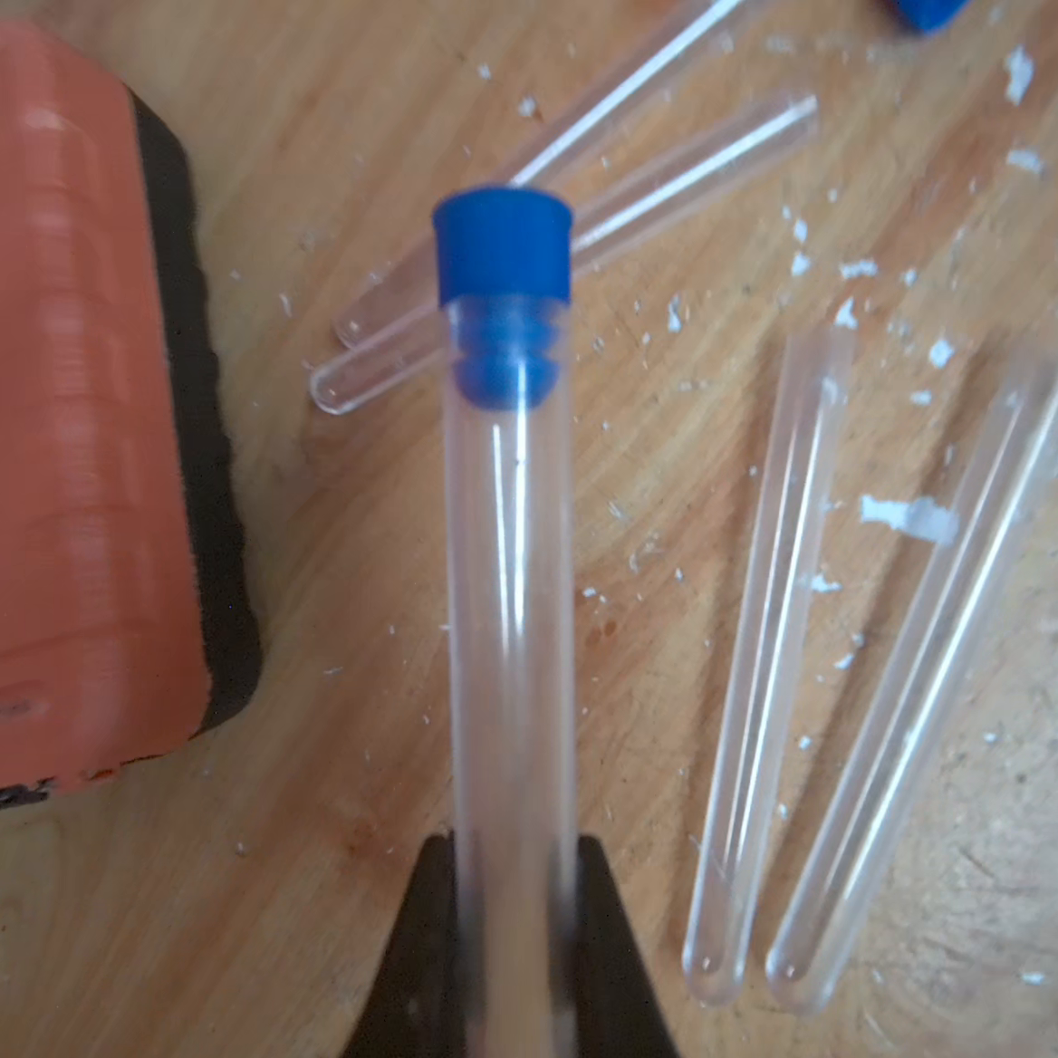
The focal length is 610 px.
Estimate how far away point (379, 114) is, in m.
0.19
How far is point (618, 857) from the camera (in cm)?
15.8
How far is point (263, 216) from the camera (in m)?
0.20
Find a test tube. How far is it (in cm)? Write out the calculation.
Location: (1034, 409)
Edges: (786, 1007), (1054, 362)
Size in pixels = √((1054 − 786)² + (1007 − 362)²) = 698 px
True size ≈ 15.4 cm
Distance = focal length × true size ÷ size in pixels = 610 × 15.4 ÷ 698 = 13.5 cm
